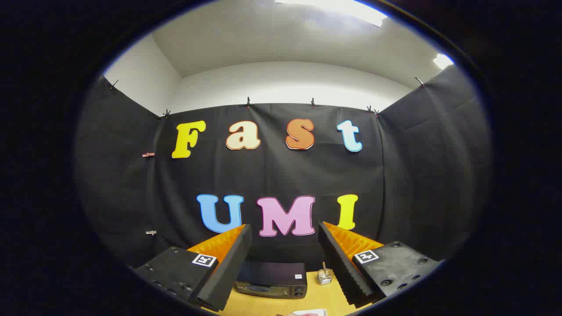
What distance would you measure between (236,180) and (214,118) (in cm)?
55.4

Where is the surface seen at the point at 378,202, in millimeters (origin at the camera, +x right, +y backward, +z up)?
(659, -790, -346)

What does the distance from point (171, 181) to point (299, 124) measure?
1.041m

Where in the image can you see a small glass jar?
(324, 276)

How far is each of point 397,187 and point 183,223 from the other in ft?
5.128

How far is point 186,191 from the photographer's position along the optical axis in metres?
0.766

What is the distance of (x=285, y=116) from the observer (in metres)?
0.912

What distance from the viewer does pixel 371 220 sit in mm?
756

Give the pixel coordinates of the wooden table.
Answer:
(322,296)

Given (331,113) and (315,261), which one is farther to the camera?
(331,113)

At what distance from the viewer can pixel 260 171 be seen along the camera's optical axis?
82.4 centimetres

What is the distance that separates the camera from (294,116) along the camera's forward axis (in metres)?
0.919

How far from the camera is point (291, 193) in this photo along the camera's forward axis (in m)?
0.794

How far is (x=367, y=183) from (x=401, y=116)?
0.669 metres

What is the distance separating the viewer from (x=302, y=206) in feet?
2.546

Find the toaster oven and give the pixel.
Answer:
(271,279)

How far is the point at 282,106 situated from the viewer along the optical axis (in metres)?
0.933

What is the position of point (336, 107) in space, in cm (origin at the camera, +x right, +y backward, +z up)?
(39.4, -96.4, 46.0)
